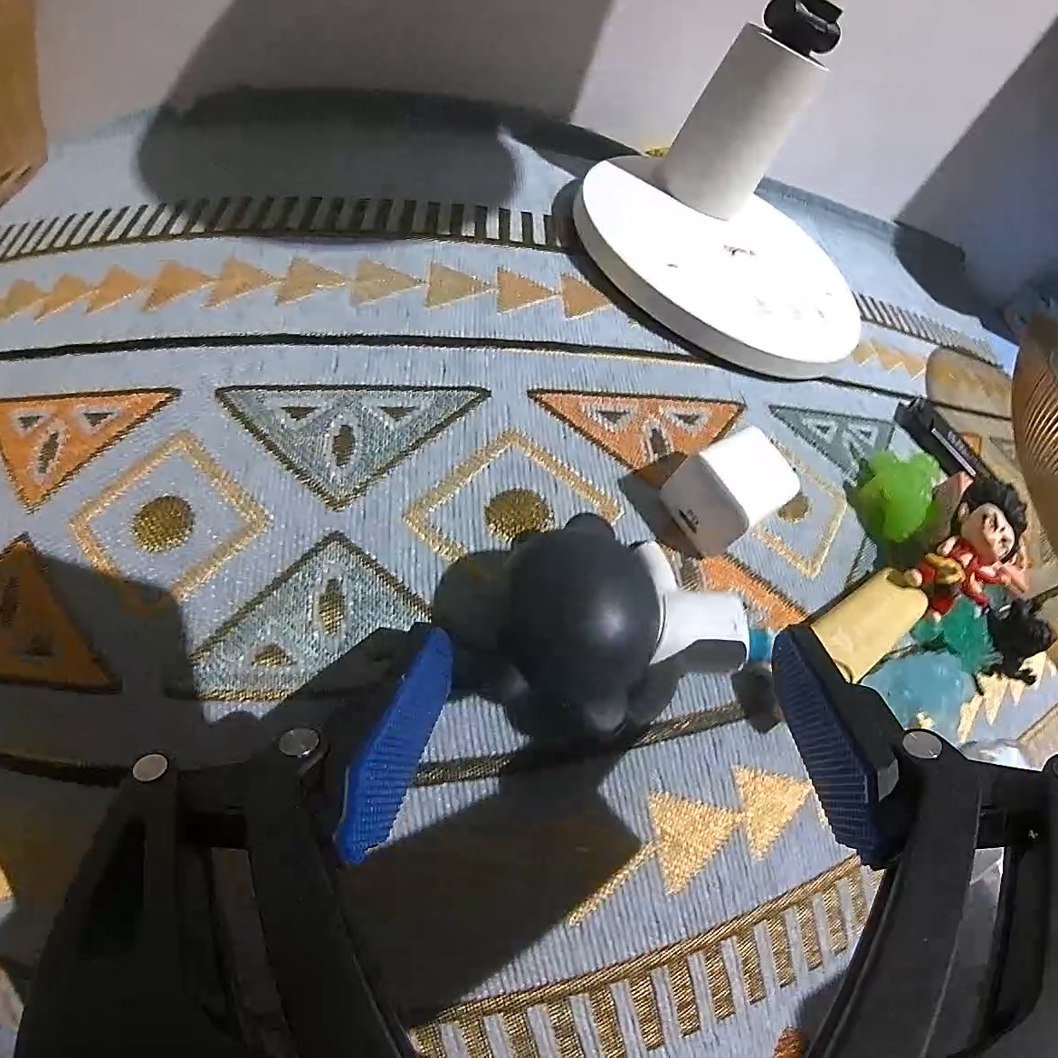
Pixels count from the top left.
To put the dark grey rounded toy on the opposite side of the red-clothed figurine in the camera's view, should it be moved left or right?
Options: right | left
=> right
Putting the white charger cube at x=726, y=493 into the spot the red-clothed figurine currently occupies means moving it which way in the image, right or left?
Options: left | right
=> right
With x counting up from the image's left edge, would assigning the dark grey rounded toy's x to the yellow cylinder at x=866, y=620 by mistake give an x that is too large or too small?
Options: too large | too small
=> too small
